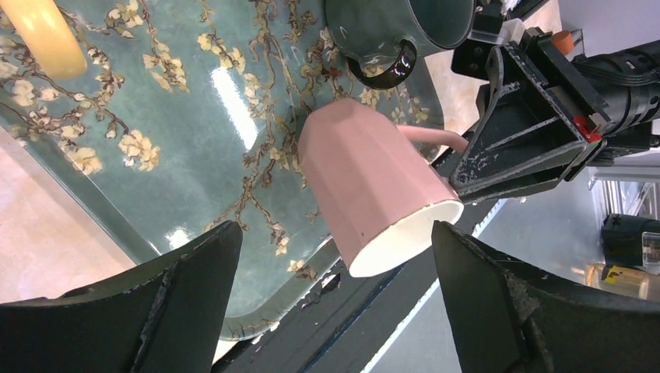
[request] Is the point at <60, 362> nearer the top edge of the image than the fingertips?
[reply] No
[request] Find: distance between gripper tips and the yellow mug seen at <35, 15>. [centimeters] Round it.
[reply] Around 13 centimetres
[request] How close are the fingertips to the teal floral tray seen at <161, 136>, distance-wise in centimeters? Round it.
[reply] Around 14 centimetres
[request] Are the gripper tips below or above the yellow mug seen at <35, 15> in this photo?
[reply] Below
